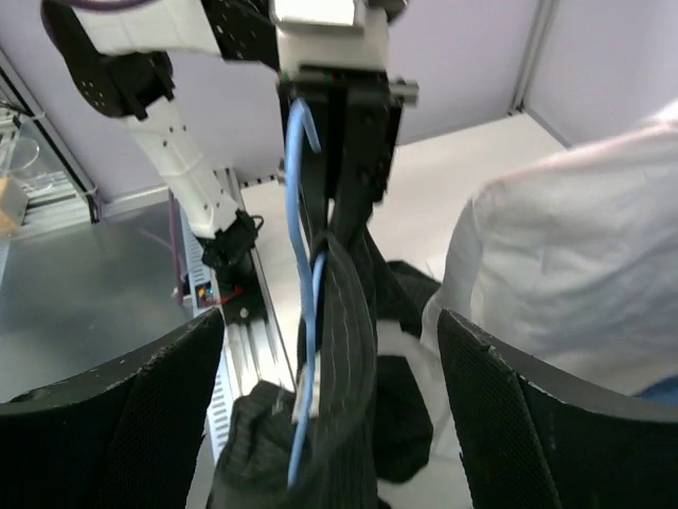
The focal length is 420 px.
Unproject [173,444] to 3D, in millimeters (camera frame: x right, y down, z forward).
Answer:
(-41, 46, 101)

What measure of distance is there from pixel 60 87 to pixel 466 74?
0.815 m

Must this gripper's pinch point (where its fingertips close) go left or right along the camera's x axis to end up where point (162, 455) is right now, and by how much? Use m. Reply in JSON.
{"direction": "left", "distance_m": 0.037}

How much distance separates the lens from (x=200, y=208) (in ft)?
1.885

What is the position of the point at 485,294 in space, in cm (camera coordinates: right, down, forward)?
(15.4, 3.8, 43.5)

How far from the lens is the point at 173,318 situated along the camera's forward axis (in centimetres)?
70.2

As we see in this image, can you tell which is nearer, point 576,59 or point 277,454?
point 277,454

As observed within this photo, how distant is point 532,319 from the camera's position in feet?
1.382

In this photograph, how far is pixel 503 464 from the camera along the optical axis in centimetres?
9.1

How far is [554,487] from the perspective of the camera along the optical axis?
7.0 cm

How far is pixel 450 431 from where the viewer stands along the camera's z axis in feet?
1.799

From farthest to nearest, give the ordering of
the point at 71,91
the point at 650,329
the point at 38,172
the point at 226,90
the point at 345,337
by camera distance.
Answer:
the point at 38,172 → the point at 226,90 → the point at 71,91 → the point at 650,329 → the point at 345,337

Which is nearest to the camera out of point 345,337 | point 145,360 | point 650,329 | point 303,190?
point 145,360

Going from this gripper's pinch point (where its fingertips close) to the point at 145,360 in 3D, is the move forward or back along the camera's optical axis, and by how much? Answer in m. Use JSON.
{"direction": "back", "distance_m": 0.054}

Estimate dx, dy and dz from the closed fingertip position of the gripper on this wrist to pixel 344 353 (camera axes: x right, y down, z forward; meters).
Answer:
(0.006, 0.025, 0.048)

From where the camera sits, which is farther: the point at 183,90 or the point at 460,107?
the point at 460,107

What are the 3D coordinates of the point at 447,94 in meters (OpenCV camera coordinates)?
(0.256, -0.384, 0.973)

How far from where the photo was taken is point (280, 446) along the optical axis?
0.532 m

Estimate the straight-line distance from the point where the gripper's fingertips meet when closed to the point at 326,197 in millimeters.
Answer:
114

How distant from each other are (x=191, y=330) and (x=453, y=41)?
94.2 cm

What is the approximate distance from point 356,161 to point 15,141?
42.77 inches

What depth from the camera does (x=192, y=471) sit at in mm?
117

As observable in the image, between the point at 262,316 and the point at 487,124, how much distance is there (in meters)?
0.699

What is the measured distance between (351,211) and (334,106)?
0.198 ft

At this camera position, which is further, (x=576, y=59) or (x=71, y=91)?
(x=576, y=59)

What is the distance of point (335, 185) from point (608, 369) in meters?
0.467

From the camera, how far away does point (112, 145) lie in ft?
2.610
